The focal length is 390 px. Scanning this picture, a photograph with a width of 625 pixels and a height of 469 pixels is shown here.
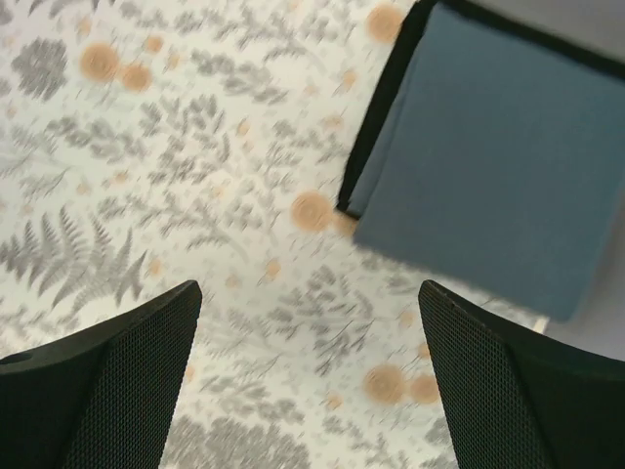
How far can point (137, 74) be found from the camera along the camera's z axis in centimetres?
38.4

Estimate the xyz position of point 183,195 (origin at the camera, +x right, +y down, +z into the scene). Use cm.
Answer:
(-12.9, -4.3, 38.0)

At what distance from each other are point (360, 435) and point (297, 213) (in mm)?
225

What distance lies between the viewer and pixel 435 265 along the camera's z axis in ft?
1.08

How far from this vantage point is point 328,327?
375 mm

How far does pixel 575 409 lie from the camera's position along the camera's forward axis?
0.198ft

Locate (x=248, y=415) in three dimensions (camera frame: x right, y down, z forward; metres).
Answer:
(-0.063, 0.173, 0.373)

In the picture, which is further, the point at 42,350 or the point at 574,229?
the point at 574,229

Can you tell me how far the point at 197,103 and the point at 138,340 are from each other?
33.7 cm

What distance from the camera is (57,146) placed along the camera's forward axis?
38.3 centimetres

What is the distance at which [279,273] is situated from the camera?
14.84 inches

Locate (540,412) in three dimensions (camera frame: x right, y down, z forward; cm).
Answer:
(4.2, 3.2, 7.0)

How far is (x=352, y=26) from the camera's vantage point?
0.38 m

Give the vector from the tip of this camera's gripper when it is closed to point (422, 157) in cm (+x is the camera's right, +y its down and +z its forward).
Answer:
(9.5, -8.8, 17.7)

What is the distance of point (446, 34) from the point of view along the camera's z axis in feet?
1.07

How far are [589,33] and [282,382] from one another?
0.44 m

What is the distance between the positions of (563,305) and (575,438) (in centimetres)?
31.6

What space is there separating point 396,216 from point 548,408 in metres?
0.27

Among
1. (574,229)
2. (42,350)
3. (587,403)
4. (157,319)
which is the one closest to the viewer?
(587,403)

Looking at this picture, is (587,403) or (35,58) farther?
(35,58)

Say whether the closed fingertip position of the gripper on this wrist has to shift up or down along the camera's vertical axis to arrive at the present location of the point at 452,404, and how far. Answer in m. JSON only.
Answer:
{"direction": "down", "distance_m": 0.031}

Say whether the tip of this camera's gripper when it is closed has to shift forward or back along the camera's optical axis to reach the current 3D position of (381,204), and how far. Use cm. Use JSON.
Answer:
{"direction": "forward", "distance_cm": 17.9}

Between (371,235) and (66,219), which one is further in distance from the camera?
(66,219)

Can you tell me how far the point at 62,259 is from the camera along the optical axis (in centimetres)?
38.0

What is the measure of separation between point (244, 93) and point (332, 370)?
28.8 cm

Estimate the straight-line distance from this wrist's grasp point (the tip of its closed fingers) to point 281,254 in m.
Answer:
0.23

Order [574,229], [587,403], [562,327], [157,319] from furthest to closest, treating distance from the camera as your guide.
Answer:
[562,327] → [574,229] → [157,319] → [587,403]
